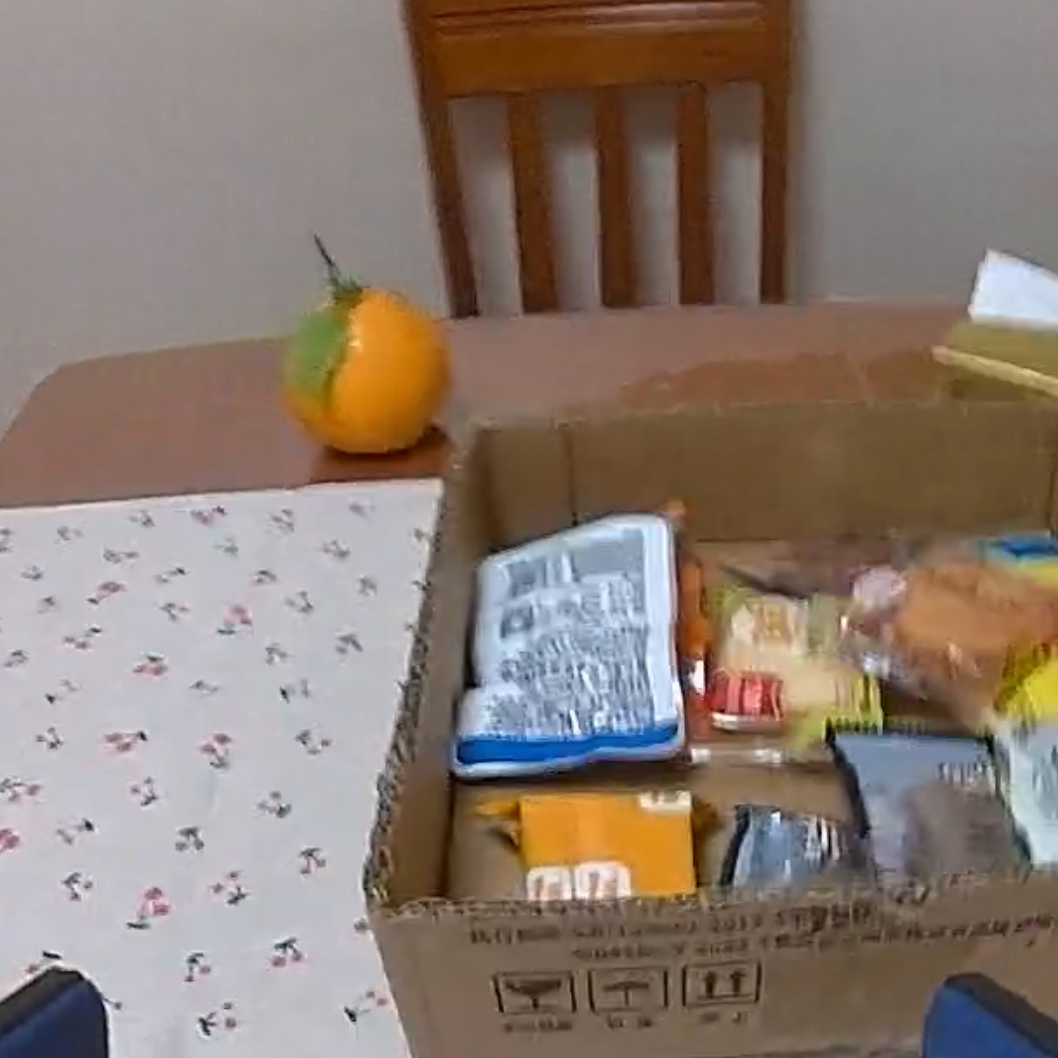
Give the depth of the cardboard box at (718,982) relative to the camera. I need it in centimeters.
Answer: 32.8
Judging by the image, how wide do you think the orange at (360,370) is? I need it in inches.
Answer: 3.2
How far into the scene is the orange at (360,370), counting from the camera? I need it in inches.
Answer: 23.6
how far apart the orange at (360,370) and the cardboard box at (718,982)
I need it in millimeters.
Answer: 375
